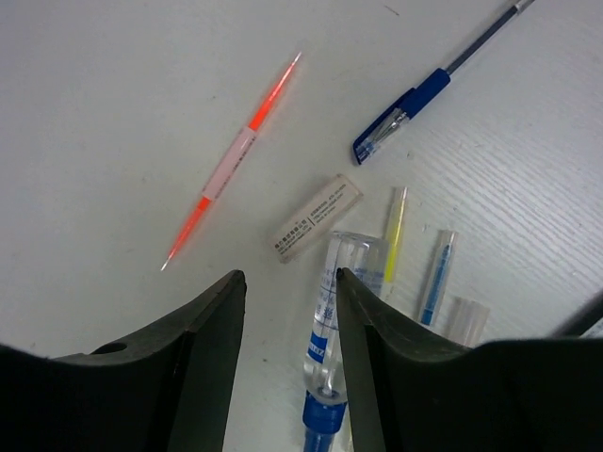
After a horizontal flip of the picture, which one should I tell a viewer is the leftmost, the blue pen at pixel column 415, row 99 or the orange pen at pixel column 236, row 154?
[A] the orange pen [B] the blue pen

B

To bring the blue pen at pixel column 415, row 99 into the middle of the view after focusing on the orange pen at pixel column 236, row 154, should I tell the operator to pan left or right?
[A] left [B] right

B

